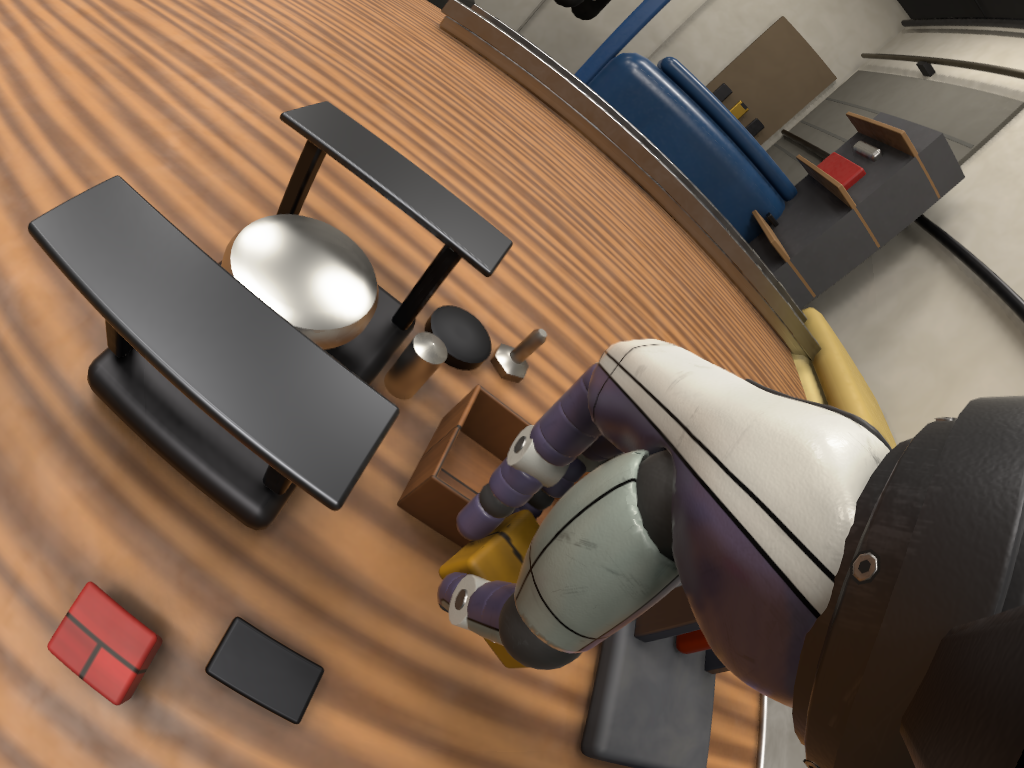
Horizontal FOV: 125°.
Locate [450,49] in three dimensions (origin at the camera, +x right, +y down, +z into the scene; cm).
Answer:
(-17.8, -96.6, 110.5)

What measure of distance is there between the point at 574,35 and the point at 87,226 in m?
6.802

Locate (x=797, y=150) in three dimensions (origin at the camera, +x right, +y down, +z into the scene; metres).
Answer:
(3.334, -2.727, 4.285)

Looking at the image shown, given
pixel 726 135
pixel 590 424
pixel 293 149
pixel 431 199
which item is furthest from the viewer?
pixel 726 135

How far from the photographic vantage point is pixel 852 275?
2572 mm

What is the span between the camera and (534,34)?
202.65 inches

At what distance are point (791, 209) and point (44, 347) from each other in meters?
3.594

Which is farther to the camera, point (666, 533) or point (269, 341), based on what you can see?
point (269, 341)

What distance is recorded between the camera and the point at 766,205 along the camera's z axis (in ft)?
9.146

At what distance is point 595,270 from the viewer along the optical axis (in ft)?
2.532

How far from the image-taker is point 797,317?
145.5cm

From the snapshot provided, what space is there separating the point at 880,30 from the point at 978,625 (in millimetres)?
7707

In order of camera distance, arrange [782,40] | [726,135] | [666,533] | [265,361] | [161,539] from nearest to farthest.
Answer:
[666,533]
[265,361]
[161,539]
[726,135]
[782,40]

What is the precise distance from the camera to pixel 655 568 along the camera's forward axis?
7.7 cm

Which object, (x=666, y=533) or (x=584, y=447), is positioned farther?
(x=584, y=447)

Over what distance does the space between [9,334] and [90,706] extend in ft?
0.796

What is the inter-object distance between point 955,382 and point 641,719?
232.7 cm

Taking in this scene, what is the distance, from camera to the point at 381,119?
0.625 m

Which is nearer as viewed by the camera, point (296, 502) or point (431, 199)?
point (296, 502)

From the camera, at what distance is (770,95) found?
4722 millimetres

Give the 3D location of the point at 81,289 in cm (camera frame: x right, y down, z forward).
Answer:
(-17.7, -3.9, 13.2)

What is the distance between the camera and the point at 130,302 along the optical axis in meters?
0.144

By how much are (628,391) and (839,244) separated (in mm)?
3007
